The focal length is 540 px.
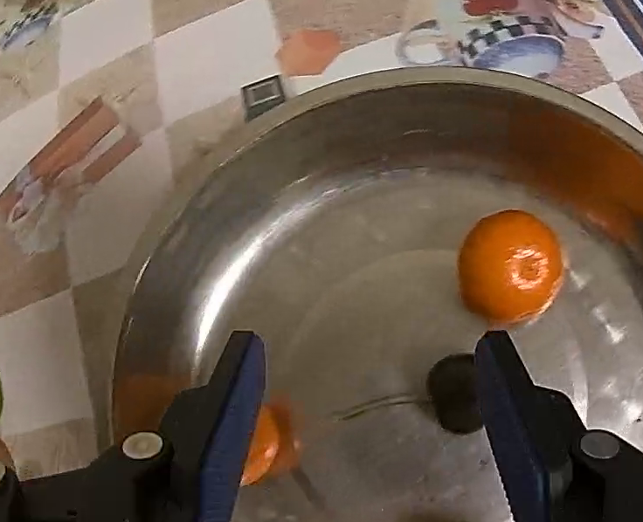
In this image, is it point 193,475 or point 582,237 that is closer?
point 193,475

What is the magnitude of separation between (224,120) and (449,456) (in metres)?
0.172

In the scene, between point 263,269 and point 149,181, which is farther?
point 149,181

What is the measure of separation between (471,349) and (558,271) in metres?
0.044

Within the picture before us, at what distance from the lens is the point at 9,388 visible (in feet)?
0.772

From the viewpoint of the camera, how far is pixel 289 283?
209mm

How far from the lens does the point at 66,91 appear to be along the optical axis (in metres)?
0.273

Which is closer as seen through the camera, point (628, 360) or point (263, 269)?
point (628, 360)

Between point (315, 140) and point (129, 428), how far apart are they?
129 mm

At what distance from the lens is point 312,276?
208mm

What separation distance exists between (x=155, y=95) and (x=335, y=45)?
0.310ft

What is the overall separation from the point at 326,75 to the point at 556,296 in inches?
5.40

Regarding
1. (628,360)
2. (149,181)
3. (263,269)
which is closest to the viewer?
(628,360)

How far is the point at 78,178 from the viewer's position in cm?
25.3

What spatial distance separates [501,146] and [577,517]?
152mm

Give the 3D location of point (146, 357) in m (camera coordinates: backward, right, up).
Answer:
(-0.195, -0.067, -0.038)

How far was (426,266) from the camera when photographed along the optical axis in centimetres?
19.8

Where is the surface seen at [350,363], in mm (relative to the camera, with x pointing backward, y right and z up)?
(-197, 11, -38)

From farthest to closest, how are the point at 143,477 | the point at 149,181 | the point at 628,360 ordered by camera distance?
the point at 149,181
the point at 628,360
the point at 143,477

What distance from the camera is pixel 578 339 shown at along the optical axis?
177 millimetres

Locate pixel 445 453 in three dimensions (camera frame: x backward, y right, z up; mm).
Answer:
(-180, 43, -70)

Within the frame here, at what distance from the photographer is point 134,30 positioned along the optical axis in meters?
0.272

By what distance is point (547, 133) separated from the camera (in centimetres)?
17.8
